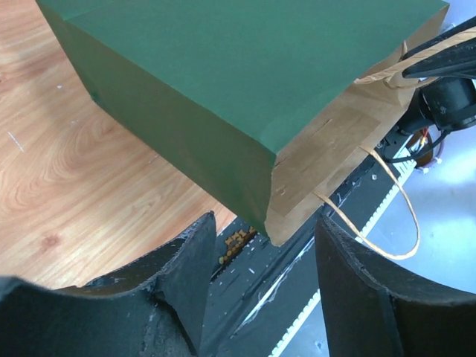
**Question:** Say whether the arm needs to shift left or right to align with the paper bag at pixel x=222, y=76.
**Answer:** left

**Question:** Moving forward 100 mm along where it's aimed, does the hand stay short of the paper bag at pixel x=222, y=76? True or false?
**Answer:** false

